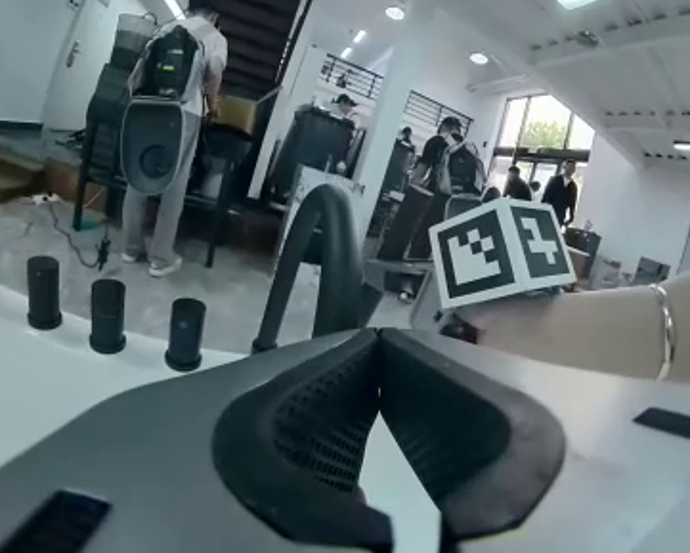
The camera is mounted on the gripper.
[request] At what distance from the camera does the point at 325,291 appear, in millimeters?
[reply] Close to 227 millimeters.
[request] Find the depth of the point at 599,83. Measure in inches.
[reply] Estimated at 99.7 inches.
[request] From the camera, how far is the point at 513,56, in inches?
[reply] I'd estimate 98.5 inches.
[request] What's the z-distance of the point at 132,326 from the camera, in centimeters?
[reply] About 131.2 centimeters.
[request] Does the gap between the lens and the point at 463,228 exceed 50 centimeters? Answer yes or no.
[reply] no
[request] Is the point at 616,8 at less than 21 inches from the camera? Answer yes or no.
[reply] no
